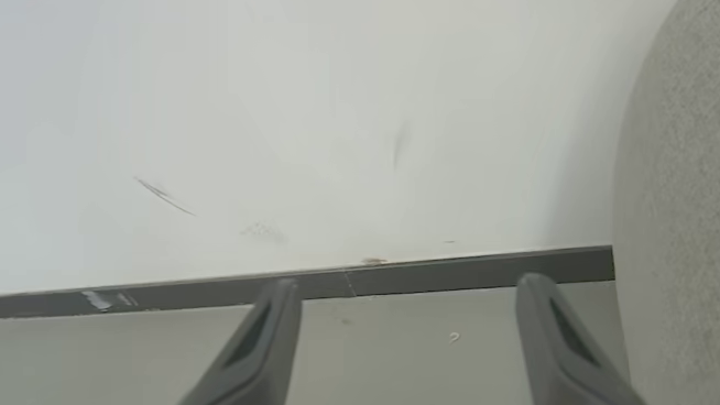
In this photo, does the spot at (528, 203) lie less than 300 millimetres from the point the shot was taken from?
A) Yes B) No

B) No

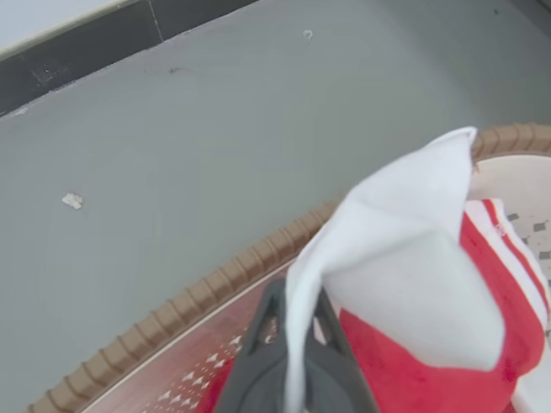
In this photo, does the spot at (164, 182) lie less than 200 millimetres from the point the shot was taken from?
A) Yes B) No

B) No

